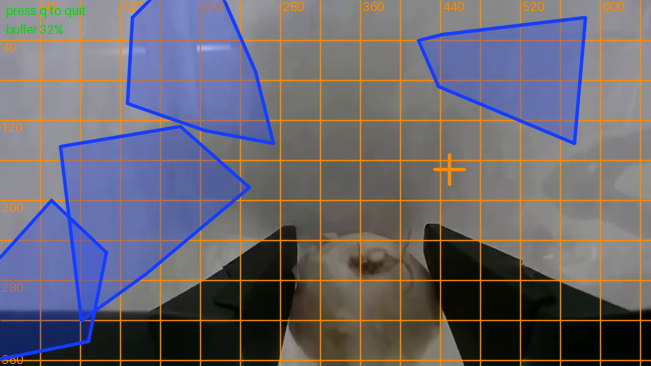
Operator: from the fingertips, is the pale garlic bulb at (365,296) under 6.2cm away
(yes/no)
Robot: yes
